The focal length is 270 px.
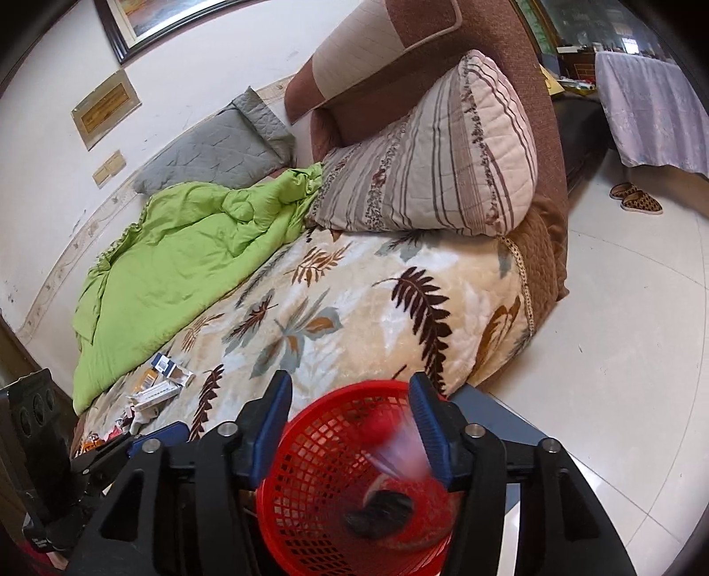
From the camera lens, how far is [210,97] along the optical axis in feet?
2.661

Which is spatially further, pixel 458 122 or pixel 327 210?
pixel 327 210

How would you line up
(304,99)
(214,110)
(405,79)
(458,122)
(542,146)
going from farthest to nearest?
(214,110) → (304,99) → (405,79) → (542,146) → (458,122)

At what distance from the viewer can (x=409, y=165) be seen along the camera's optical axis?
0.405 meters

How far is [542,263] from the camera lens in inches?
14.14

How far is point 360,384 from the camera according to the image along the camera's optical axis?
0.869ft

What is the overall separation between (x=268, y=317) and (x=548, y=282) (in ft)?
1.680

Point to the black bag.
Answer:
(382, 510)

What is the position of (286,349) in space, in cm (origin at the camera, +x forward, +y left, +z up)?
(38.1, 9.1, -6.2)

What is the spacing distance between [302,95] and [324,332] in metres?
0.902

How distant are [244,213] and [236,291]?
0.247m

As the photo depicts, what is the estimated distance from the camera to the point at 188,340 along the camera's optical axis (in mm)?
609

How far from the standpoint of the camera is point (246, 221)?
759 millimetres

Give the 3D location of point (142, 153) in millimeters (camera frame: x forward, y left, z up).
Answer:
(771, 891, 653)

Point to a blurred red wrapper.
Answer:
[389,436]

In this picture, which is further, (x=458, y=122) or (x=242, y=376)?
(x=242, y=376)

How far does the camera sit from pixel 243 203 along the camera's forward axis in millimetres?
781

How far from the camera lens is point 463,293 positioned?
12.65 inches

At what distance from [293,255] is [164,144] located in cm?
88.6
